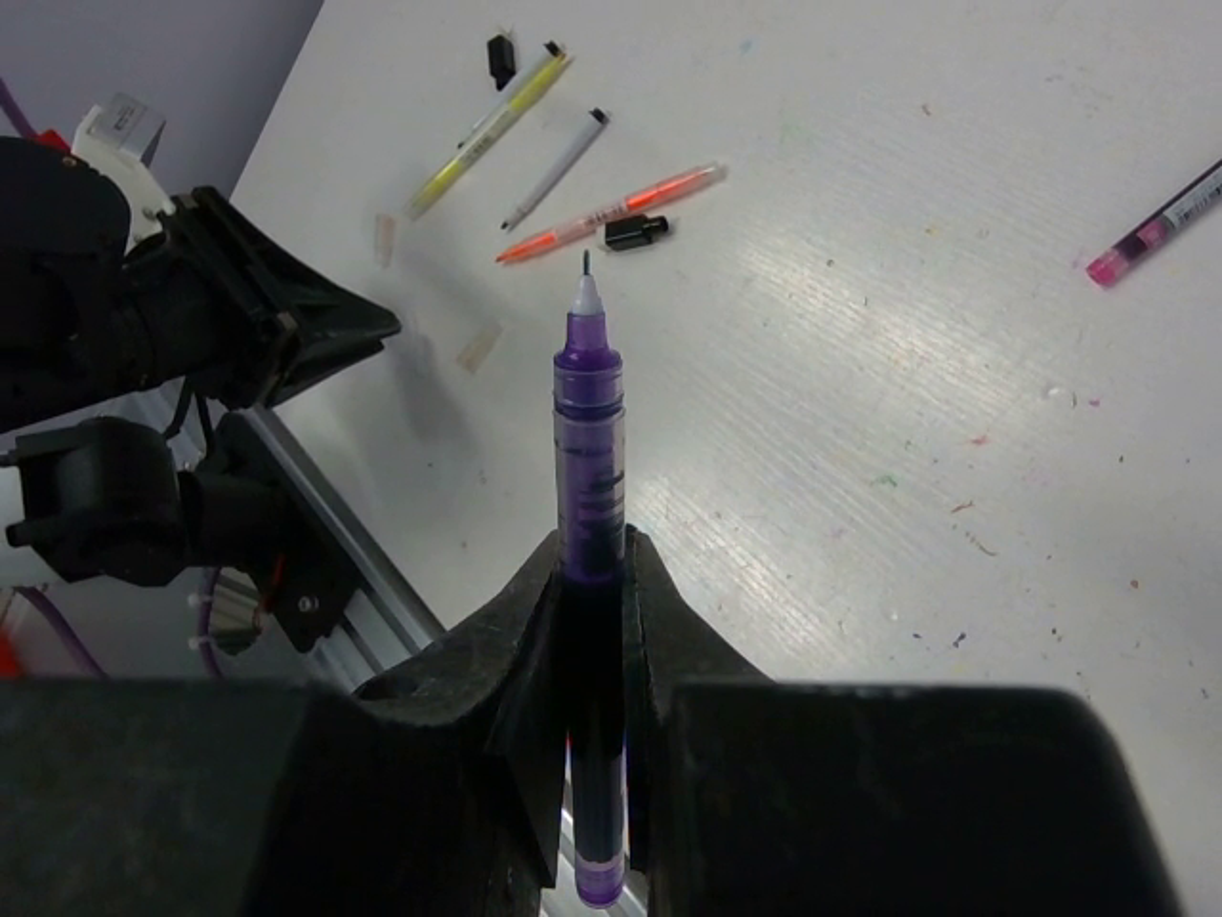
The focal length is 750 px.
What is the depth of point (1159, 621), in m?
0.260
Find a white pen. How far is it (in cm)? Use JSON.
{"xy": [596, 125], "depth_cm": 42.1}
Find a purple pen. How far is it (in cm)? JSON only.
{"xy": [587, 367], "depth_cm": 9.7}
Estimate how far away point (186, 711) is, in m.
0.034
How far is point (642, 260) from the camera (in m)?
0.396
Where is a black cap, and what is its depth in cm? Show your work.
Position in the image: (638, 230)
Opposite edges: (606, 238), (668, 224)
Apparent size = √((668 - 606)² + (238 - 224)²) = 64 px
Real size ≈ 3.4 cm
Depth = focal length × real size / apparent size = 750 × 3.4 / 64 = 39.8 cm
